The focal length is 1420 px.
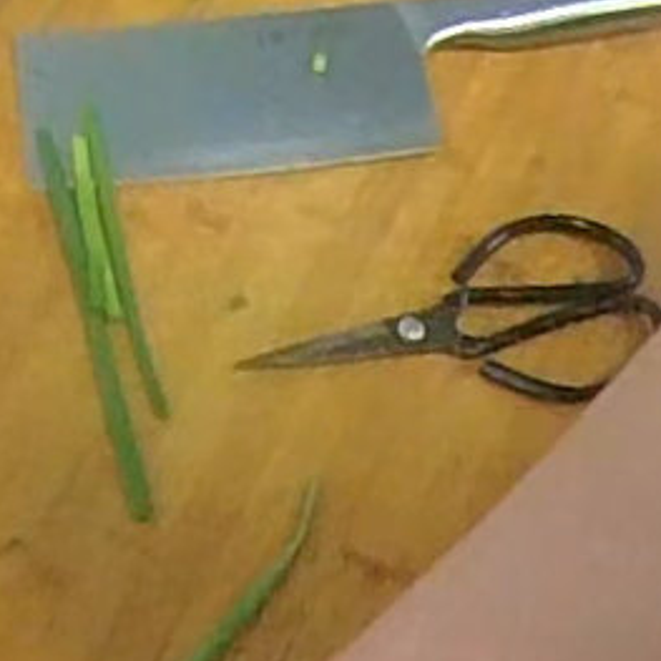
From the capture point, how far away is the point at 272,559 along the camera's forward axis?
53.5cm

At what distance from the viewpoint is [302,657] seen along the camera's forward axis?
1.727 feet

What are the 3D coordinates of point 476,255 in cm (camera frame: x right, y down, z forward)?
(6.2, -3.2, 61.6)

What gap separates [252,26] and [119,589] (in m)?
0.27

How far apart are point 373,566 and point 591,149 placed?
233 mm

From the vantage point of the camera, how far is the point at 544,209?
0.65 metres

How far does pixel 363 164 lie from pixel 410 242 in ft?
0.13

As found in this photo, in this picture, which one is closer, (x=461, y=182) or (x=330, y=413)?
(x=330, y=413)

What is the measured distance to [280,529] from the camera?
1.766 feet

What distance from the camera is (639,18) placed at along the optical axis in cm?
67.4

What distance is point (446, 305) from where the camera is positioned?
0.59m

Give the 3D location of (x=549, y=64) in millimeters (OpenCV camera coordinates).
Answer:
(100, -123, 668)

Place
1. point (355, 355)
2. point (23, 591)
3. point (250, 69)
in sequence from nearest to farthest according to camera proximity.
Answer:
point (23, 591), point (355, 355), point (250, 69)

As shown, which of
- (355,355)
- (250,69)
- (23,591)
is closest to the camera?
(23,591)

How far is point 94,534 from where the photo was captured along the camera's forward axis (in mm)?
531

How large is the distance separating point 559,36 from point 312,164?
136mm

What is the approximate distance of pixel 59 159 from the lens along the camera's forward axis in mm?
607

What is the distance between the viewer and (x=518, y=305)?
0.60 meters

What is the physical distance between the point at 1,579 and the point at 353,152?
24.7 centimetres

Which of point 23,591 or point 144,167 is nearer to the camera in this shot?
point 23,591

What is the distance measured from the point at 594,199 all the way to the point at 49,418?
0.878ft

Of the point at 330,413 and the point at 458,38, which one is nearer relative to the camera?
the point at 330,413

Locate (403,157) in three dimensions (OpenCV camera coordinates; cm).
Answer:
(3.2, -7.6, 62.9)
